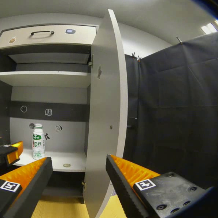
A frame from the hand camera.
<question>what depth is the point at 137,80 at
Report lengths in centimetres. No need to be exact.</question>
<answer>123 centimetres</answer>
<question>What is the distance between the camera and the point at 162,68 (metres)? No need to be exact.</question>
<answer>0.98 metres</answer>
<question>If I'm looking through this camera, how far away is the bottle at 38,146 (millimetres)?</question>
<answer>424 millimetres</answer>
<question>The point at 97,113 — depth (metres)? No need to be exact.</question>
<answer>0.32 metres</answer>
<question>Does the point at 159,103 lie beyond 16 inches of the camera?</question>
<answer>yes</answer>
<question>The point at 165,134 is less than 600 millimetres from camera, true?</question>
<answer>no</answer>
